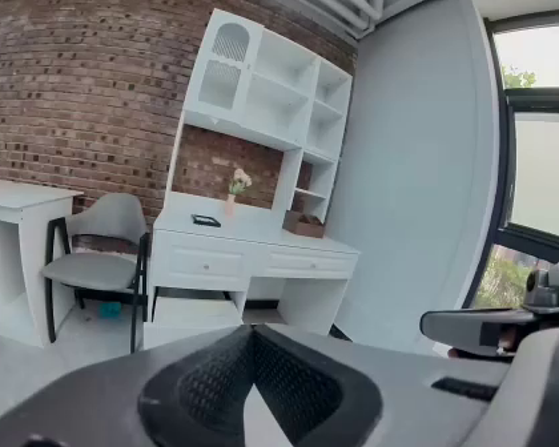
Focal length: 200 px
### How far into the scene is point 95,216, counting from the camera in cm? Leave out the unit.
85.1

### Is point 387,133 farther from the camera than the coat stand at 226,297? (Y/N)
not in frame

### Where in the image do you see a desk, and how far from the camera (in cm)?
246,256, 77.3cm

